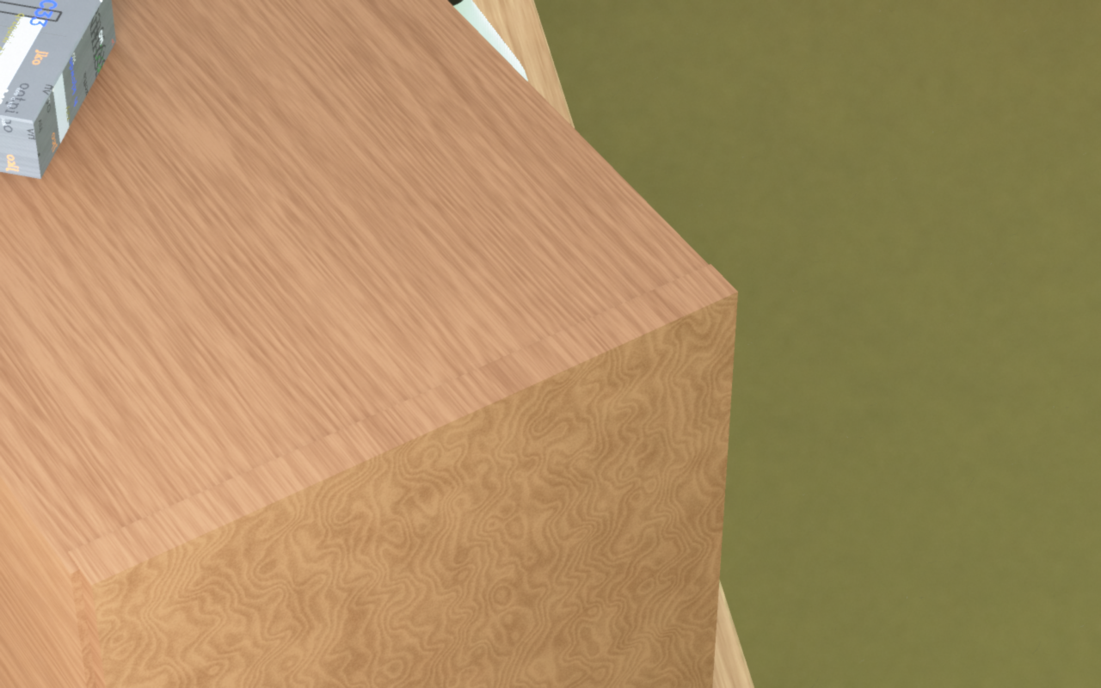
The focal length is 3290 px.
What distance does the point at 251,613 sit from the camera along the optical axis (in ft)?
3.792

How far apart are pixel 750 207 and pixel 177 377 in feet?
7.039

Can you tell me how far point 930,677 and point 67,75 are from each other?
1.729 meters

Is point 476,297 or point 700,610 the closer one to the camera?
point 476,297

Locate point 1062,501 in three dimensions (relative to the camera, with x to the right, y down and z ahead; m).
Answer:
(0.467, 0.144, 3.002)

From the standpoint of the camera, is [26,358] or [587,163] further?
[587,163]

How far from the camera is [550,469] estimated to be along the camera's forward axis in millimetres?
1203

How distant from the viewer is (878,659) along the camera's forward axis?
2.868 metres

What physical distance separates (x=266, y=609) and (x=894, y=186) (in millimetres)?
2208

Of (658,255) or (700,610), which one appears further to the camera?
(700,610)

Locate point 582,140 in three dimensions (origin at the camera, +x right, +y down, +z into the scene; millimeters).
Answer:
(12, -78, 1260)

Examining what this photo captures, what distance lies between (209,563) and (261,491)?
3.0 cm

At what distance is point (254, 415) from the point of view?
1.155m

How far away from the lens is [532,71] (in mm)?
2035

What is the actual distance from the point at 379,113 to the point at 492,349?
0.137 metres

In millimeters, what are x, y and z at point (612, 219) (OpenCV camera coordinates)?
(23, -46, 1229)

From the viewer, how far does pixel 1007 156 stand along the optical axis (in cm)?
334.1

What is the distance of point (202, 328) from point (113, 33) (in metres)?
0.167

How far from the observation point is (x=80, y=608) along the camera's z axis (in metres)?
1.116

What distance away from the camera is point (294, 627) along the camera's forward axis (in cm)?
117.5

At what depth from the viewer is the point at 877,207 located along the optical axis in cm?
328.4
